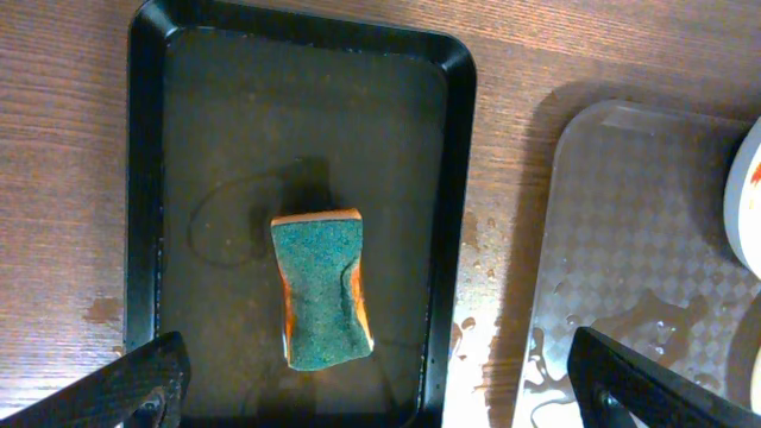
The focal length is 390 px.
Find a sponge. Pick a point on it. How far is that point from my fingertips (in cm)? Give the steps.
Where the fingertips would meet: at (377, 351), depth ≈ 9.5 cm
Sponge: at (318, 237), depth ≈ 22.3 cm
Forward = object depth - fingertip depth = 22.3 - 9.5 = 12.8 cm
Right of the fingertips ≈ -3.6 cm
Down from the fingertips ≈ -2.1 cm
Distance = sqrt(forward^2 + right^2 + down^2) = sqrt(12.8^2 + (-3.6)^2 + (-2.1)^2) = 13.5 cm
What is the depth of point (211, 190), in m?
0.25
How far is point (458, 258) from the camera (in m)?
0.25
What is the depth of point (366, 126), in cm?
25.9
